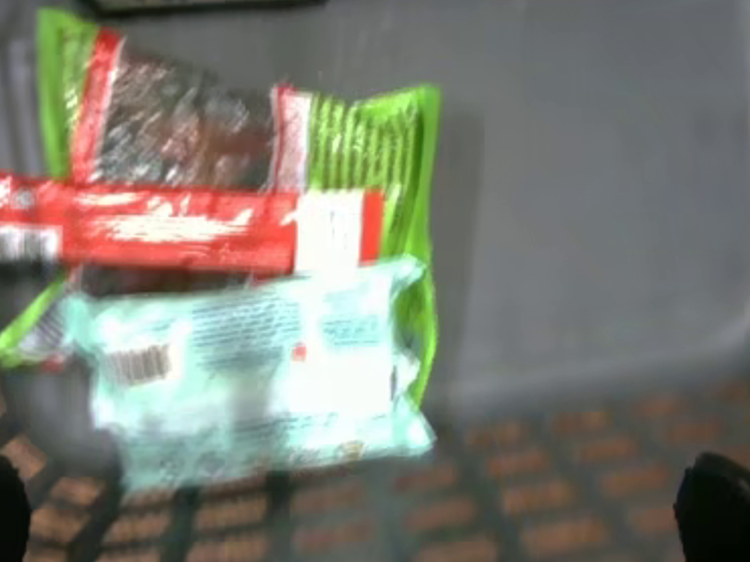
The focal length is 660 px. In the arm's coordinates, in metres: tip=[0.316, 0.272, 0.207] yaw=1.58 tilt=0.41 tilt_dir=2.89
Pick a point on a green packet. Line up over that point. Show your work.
Green packet: at (254, 378)
Spot straight below the gripper: (310, 325)
Error right in the image: about -0.020 m
Error up in the image: about -0.019 m
Image right, in the arm's axes = (cos(yaw), sin(yaw)) = (cos(1.58), sin(1.58)) = (-0.009, 1.000)
Image up, in the arm's axes = (-sin(yaw), cos(yaw)) = (-1.000, -0.009)
Move = error right * image right + error up * image up = -0.020 * (-0.009, 1.000) + (-0.019) * (-1.000, -0.009) = (0.019, -0.020) m
Goal = tip + move = (0.316, 0.272) + (0.019, -0.020) = (0.335, 0.252) m
Length of the move = sqrt(0.019^2 + (-0.020)^2) = 0.028 m
Lined up to begin with (within 0.02 m)? 0.028 >= 0.02, so no
